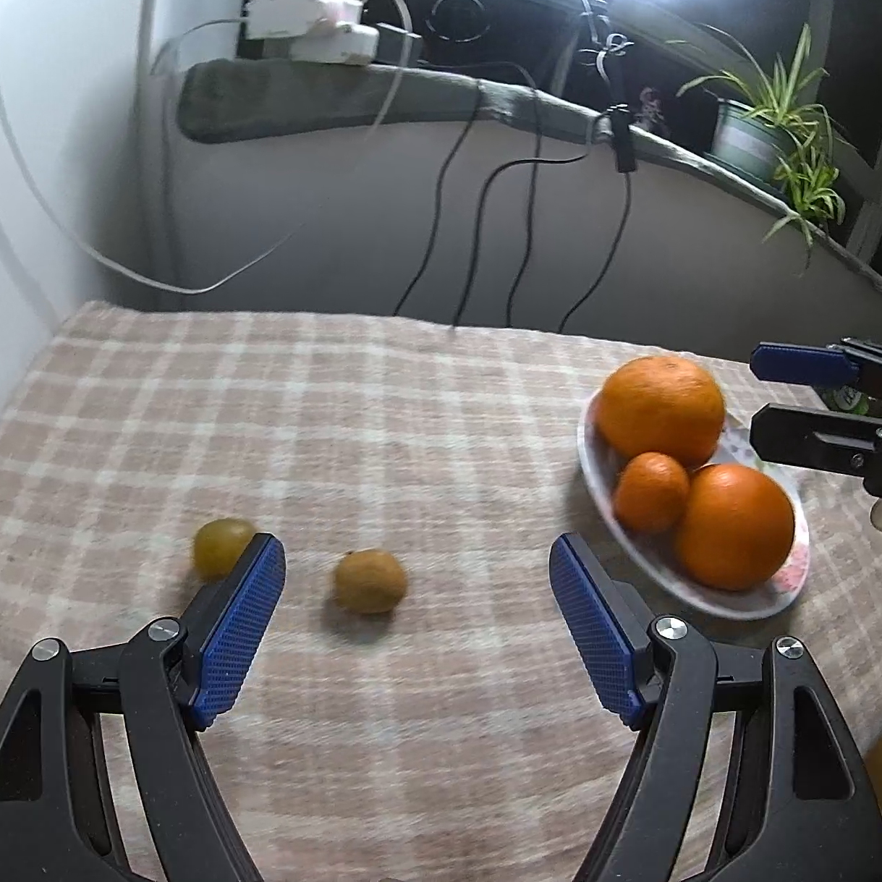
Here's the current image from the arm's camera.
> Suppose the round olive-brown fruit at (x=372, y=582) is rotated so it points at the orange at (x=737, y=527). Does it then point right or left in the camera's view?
Right.
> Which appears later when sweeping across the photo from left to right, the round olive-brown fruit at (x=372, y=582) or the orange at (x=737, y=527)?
The orange.
